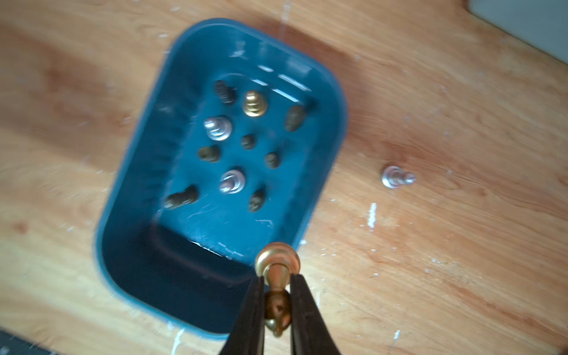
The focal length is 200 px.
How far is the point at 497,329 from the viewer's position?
0.809 feet

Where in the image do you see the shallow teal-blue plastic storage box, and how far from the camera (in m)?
(129, 190), 0.186 m

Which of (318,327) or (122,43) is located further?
(122,43)

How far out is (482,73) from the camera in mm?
237

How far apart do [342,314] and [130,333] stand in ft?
0.854

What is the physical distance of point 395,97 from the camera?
0.778 feet

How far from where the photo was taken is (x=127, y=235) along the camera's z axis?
0.655 ft

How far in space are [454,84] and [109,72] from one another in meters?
0.411

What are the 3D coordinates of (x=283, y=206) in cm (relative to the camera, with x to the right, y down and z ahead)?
(0.6, 3.7, 23.7)

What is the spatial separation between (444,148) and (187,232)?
323 millimetres

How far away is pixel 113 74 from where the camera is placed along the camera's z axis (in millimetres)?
235

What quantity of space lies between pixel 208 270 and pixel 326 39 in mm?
291

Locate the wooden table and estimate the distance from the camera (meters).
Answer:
(461,245), 0.243 meters

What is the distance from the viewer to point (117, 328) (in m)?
0.243

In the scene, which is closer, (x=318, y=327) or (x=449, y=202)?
(x=318, y=327)

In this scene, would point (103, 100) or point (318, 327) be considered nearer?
point (318, 327)

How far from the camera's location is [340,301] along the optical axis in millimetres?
243

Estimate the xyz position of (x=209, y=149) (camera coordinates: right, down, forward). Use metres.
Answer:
(-0.070, -0.023, 0.206)

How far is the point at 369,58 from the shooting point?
0.236 m
